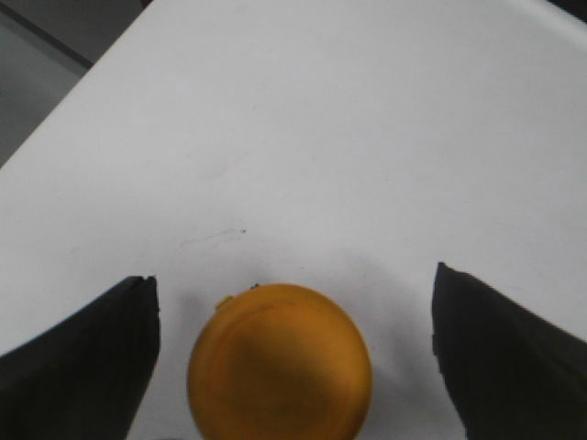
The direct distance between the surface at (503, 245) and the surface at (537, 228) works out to 1.7 centimeters.
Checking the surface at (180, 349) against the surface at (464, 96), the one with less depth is the surface at (180, 349).
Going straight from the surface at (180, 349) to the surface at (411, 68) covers 14.9 centimeters.
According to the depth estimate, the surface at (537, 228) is 18.5 centimeters from the camera.
